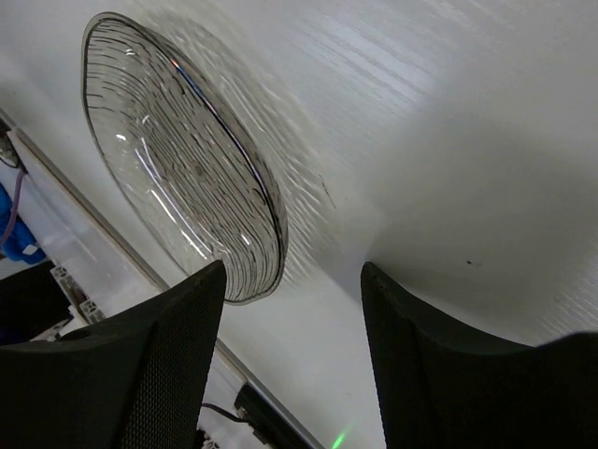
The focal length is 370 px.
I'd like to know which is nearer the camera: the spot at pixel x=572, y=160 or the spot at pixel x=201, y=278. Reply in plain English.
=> The spot at pixel x=572, y=160, by the look of it.
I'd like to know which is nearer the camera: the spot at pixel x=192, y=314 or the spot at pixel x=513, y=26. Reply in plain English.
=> The spot at pixel x=513, y=26, by the look of it.
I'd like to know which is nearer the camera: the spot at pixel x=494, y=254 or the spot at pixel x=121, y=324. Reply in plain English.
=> The spot at pixel x=121, y=324, by the look of it.
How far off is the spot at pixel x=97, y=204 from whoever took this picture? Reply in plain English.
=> About 37.2 cm.
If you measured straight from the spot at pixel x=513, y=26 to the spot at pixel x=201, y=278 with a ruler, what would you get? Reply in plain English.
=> Straight line: 10.8 cm.
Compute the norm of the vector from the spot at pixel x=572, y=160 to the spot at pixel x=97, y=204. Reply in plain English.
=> About 39.9 cm, straight-line.
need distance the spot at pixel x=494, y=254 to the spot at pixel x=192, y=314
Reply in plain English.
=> About 8.9 cm, straight-line.
